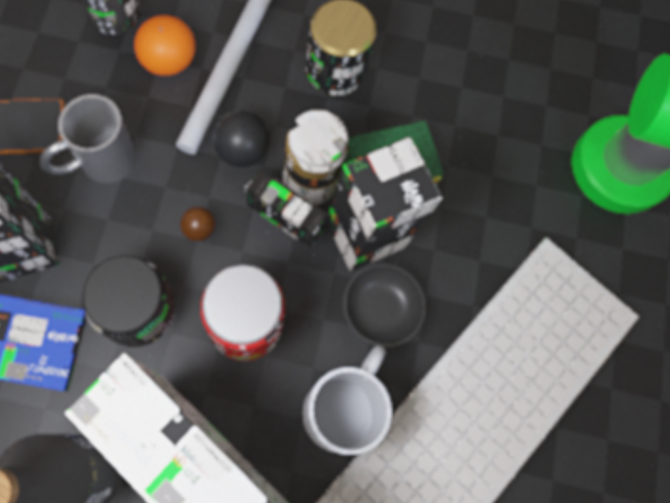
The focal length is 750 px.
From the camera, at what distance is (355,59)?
2.743ft

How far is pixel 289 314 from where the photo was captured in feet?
2.81

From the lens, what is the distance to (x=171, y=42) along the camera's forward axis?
850 mm

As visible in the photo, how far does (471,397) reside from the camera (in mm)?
837

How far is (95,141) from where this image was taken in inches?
34.46

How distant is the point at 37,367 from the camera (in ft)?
2.61

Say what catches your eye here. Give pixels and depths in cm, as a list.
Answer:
- box (190, 475): 55.6 cm
- phone (2, 126): 86.4 cm
- mug (350, 409): 83.4 cm

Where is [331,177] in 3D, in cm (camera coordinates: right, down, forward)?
(-0.6, -8.0, 79.8)

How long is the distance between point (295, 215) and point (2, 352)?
13.58 inches

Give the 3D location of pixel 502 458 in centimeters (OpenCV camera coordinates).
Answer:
(17.1, 21.2, 82.5)

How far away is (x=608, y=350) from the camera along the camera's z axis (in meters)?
0.87

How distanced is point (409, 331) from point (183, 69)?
0.41m

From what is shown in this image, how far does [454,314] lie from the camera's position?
873mm
